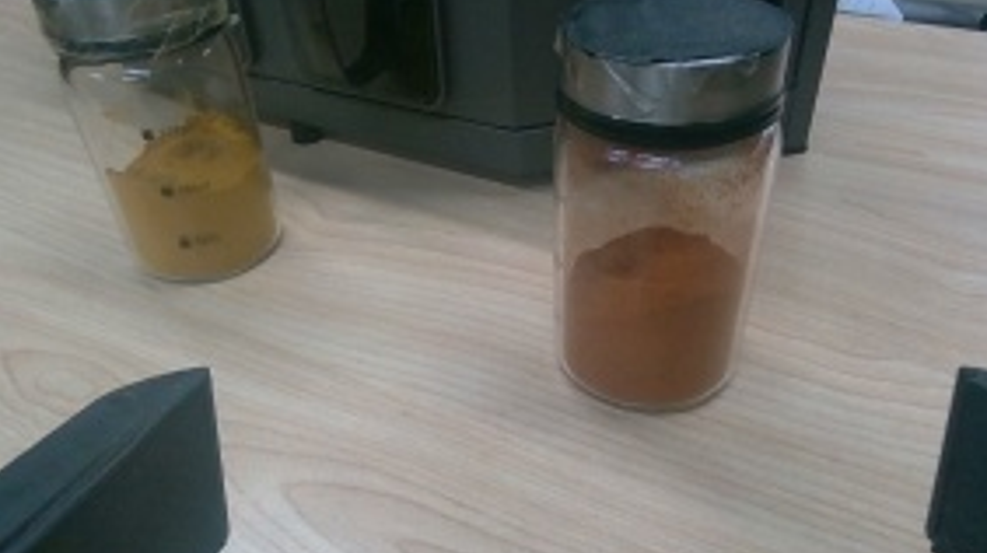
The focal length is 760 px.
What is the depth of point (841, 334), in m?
0.29
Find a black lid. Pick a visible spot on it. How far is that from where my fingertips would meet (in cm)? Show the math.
Where the fingertips would meet: at (570, 387), depth ≈ 11.2 cm
Black lid: at (673, 57), depth ≈ 19.0 cm
Forward = object depth - fingertip depth = 19.0 - 11.2 = 7.8 cm
Right of the fingertips ≈ 3.2 cm
Down from the fingertips ≈ -7.8 cm
Total distance = √(forward² + right² + down²) = √(7.8² + 3.2² + (-7.8)²) = 11.5 cm
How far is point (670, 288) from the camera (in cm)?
22.9
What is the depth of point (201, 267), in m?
0.32
